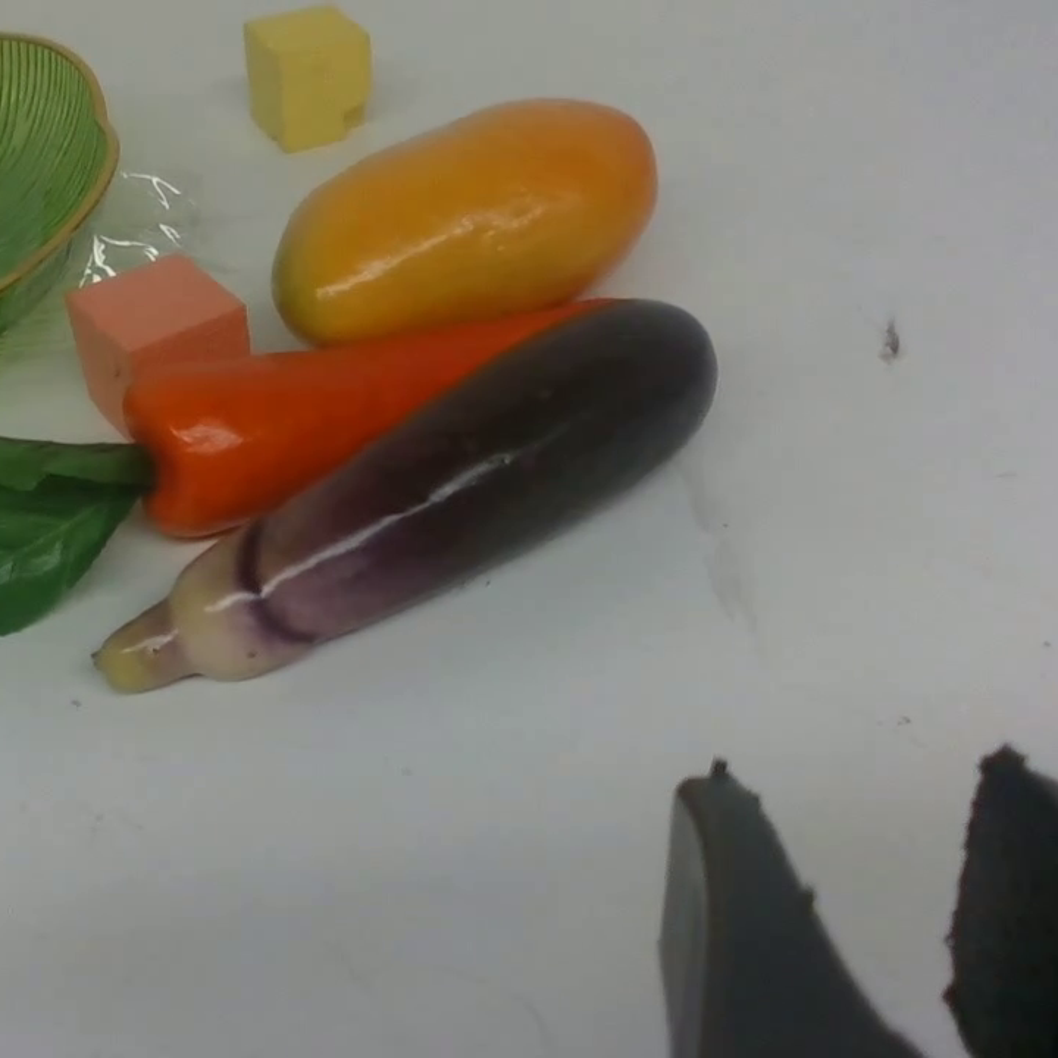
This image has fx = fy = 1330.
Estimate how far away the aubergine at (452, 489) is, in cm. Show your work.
Physical span ≈ 16.4 cm
Edges: (120, 692), (707, 334)
Apparent span = √((707 − 120)² + (692 − 334)²) = 688 px
Depth = focal length × physical span / apparent span = 1330 × 16.4 / 688 = 31.7 cm
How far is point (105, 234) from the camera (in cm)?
43.7
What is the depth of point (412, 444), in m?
0.297
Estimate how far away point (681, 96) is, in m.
0.496
